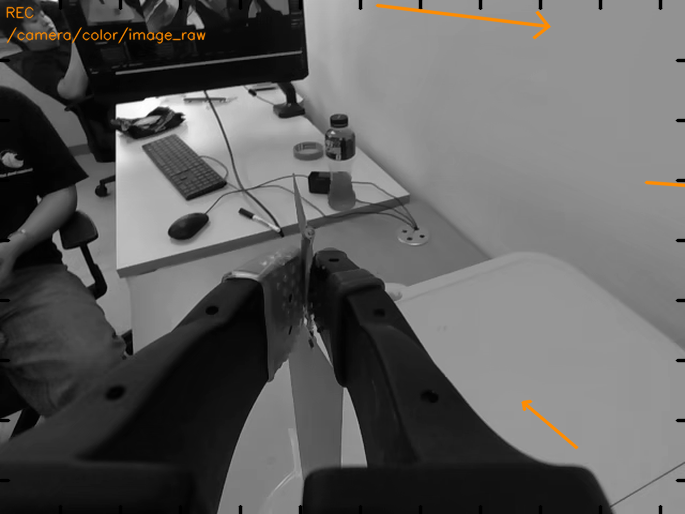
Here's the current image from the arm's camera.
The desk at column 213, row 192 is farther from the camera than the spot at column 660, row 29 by 63.4 cm.
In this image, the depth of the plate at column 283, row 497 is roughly 32.1 cm.
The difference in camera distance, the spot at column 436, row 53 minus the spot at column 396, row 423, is 79.9 cm.
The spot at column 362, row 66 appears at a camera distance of 117.0 cm.
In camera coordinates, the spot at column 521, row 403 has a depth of 38.0 cm.
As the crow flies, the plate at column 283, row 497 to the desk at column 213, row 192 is 91.9 cm.
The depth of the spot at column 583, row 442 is 34.9 cm.
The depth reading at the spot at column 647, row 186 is 54.2 cm.
